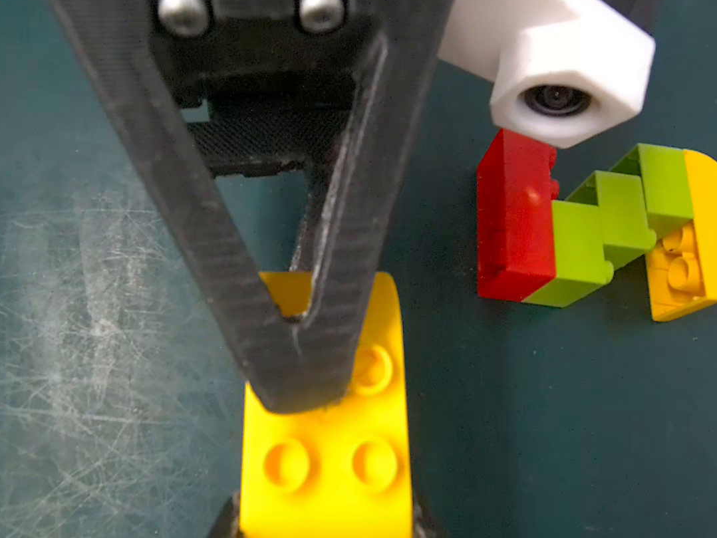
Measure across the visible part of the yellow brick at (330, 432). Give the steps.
Real size ≈ 3.2 cm
Edge pixels: (243, 434), (407, 431)
Apparent size = sqrt((407 - 243)^2 + (434 - 431)^2) = 164 px
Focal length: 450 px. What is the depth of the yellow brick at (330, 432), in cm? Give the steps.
Depth = focal length * real size / apparent size = 450 * 3.2 / 164 = 8.8 cm
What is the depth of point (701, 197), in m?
0.189
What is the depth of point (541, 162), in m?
0.189
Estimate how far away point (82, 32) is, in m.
0.060
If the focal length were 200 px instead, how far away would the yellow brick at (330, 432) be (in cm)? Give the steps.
Depth = focal length * real size / apparent size = 200 * 3.2 / 164 = 3.9 cm
